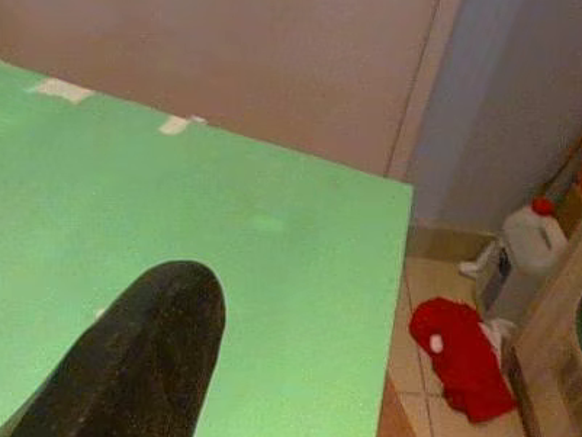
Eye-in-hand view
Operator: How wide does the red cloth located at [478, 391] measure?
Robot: 110 millimeters.
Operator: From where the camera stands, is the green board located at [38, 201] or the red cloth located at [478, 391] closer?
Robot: The green board.
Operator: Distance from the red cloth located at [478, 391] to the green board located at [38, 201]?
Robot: 778 millimeters.
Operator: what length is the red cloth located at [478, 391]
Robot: 238 millimeters.
